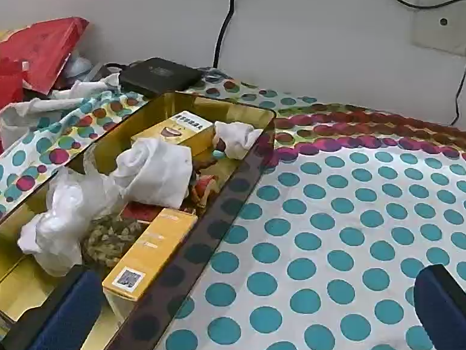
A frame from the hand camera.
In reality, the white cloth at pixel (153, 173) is 2.5in wide.
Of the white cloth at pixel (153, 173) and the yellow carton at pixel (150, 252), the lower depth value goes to the yellow carton.
